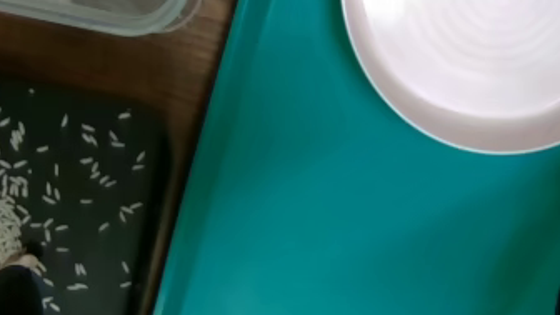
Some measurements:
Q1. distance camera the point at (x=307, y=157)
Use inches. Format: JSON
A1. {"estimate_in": 11.8}

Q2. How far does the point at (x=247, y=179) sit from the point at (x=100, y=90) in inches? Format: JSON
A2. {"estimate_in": 3.6}

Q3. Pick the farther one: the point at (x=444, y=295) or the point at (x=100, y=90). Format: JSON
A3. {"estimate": "point at (x=444, y=295)"}

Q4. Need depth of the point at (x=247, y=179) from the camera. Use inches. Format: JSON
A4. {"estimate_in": 11.9}

